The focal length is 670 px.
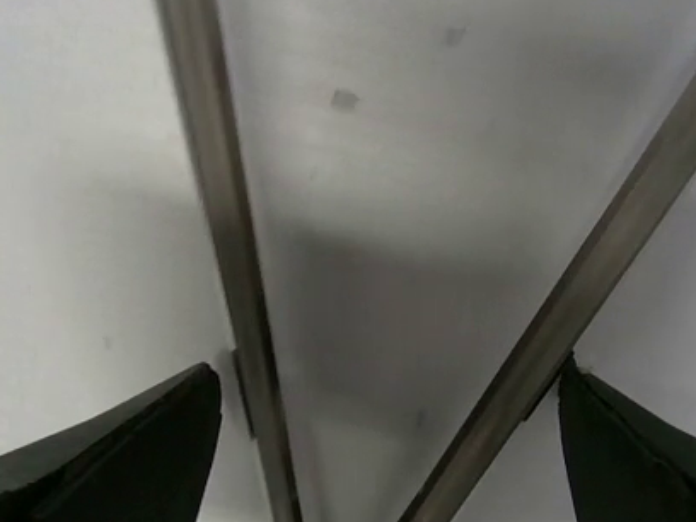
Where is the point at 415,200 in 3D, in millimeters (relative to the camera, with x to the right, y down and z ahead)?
(13, -12, 131)

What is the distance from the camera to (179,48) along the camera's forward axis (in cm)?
12.4

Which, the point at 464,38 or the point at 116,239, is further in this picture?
the point at 116,239

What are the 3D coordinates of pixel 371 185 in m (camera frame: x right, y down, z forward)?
(0.005, -0.014, 0.131)

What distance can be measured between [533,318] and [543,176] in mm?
31

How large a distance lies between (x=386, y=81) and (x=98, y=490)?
8.1 centimetres

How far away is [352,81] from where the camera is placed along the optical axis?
12.3 centimetres

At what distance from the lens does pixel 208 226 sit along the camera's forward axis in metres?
0.14

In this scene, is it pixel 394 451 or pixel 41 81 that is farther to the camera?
pixel 394 451

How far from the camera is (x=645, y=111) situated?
11.7 cm

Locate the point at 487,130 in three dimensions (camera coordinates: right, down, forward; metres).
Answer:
(0.026, -0.024, 0.123)

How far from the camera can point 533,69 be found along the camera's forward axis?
11.7 cm

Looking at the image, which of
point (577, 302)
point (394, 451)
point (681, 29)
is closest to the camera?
point (681, 29)

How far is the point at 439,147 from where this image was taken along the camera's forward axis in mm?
125

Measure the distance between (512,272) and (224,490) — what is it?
0.10 m

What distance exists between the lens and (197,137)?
0.13 metres

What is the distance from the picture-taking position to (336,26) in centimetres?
11.9

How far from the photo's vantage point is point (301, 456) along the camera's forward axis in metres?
0.16

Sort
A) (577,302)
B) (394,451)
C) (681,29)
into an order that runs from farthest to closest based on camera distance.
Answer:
(394,451), (577,302), (681,29)

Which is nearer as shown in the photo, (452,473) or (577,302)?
(577,302)

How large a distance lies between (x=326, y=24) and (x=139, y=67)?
35 mm

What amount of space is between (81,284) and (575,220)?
0.343 feet

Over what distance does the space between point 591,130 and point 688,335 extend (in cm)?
5.1
